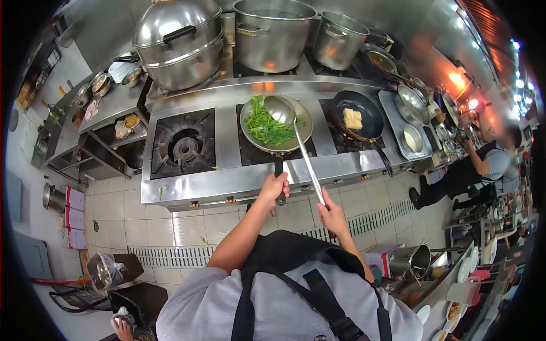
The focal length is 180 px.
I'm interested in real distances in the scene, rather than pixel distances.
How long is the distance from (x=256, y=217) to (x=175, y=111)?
67.1cm

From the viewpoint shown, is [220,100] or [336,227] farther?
[220,100]

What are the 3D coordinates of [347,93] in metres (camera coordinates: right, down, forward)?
(0.357, -0.380, 0.777)

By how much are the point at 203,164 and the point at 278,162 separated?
29.8 centimetres

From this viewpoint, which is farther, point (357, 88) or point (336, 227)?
point (357, 88)

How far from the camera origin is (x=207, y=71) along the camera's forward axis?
0.652 meters

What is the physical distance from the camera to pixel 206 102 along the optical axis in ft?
2.466

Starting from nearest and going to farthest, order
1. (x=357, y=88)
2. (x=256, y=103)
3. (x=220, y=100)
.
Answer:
1. (x=256, y=103)
2. (x=220, y=100)
3. (x=357, y=88)

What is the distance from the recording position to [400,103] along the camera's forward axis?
0.793m

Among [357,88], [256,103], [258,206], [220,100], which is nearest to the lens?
[258,206]

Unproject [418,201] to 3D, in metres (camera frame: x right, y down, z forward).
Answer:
(1.735, 0.406, 1.605)

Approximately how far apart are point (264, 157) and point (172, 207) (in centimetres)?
57.1

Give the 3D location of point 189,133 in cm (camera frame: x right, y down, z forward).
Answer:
(-46.7, -18.9, 84.3)

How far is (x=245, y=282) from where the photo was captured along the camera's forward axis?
213 millimetres

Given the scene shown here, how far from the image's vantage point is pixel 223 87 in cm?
75.3

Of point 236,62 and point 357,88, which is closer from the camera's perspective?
point 236,62

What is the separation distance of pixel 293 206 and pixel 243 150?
2.714 feet

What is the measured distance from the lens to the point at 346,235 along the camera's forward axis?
0.455m

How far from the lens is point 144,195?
0.572 metres

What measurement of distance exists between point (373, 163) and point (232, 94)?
753 mm

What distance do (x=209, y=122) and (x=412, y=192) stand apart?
7.104ft

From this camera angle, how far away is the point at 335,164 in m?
0.716

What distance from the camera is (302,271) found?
259 mm
